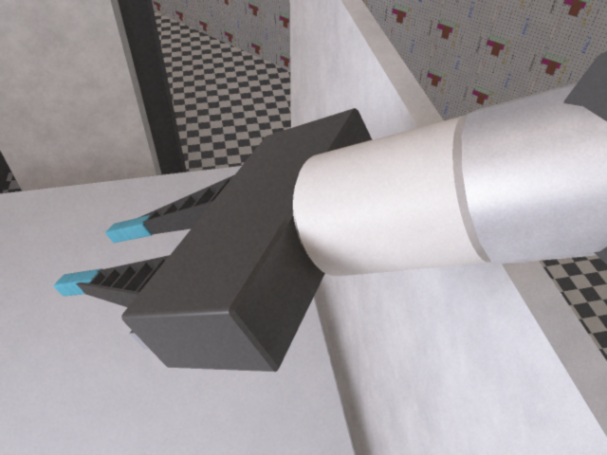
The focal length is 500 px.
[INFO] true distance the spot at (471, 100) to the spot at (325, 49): 1.442m.
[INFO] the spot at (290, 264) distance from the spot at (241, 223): 0.031m.
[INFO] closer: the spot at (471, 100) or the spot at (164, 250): The spot at (164, 250).
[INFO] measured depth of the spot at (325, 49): 0.574m.
